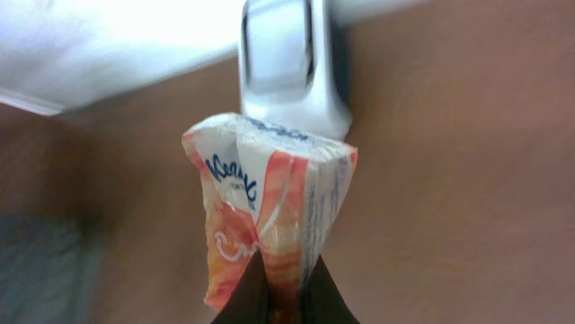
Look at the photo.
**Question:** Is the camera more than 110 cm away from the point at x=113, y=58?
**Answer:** No

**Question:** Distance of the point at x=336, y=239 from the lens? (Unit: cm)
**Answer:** 25.9 cm

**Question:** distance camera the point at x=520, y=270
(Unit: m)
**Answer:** 0.188 m

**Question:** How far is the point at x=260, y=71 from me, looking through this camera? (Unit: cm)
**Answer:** 26.1 cm

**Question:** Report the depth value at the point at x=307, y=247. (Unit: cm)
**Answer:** 7.2 cm

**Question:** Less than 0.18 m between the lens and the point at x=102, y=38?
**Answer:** No

